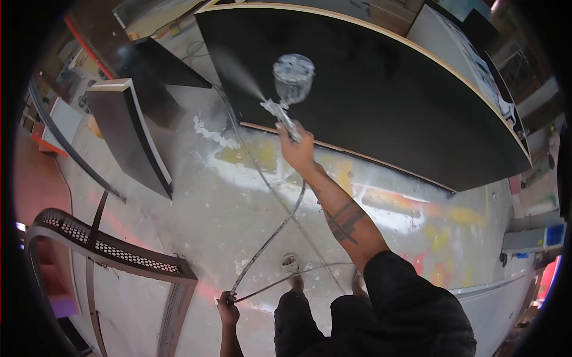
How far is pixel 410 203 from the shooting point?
120.8 cm

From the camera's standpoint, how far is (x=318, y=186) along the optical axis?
41.6 cm

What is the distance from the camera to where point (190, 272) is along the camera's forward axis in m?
0.919

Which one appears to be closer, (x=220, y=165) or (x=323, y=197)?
(x=323, y=197)

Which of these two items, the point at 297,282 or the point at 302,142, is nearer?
the point at 302,142

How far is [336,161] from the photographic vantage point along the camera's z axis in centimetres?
124.9

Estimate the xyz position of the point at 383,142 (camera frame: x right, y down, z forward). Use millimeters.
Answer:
(1120, -415, 2053)

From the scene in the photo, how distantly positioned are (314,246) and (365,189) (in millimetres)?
530

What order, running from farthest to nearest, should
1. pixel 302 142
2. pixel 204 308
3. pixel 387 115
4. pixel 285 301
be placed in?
pixel 387 115 > pixel 204 308 > pixel 285 301 > pixel 302 142

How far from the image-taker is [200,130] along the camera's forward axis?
1.286m

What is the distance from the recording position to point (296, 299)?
620mm

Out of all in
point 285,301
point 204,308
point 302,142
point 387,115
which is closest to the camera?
point 302,142

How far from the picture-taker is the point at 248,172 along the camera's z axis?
4.014ft

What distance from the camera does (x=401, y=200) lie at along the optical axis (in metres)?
1.206

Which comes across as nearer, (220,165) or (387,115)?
(220,165)

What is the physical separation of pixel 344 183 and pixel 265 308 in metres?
1.032

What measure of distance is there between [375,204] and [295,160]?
0.993 metres

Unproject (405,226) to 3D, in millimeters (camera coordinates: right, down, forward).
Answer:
(846, 385, 1164)

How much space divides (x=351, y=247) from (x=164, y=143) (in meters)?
1.520

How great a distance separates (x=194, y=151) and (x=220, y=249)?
0.759 metres

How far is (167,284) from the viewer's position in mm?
952

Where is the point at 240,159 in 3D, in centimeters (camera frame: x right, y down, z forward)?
(-37.5, -11.9, 124.7)

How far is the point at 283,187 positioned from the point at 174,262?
94.4 centimetres
